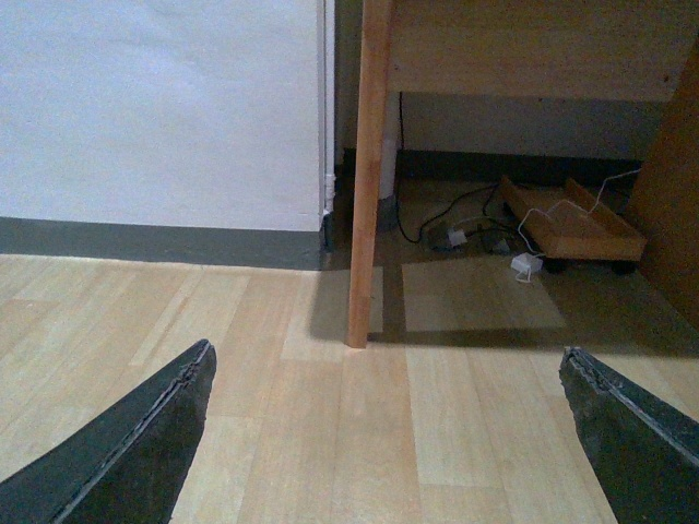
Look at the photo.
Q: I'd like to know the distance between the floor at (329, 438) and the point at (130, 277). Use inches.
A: around 26.3 in
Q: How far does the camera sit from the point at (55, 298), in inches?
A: around 38.5 in
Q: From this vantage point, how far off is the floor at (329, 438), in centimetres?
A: around 69.6 cm
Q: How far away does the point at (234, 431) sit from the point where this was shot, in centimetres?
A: around 70.2 cm
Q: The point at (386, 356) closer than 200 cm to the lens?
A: yes
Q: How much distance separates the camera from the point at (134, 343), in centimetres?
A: around 86.6 cm
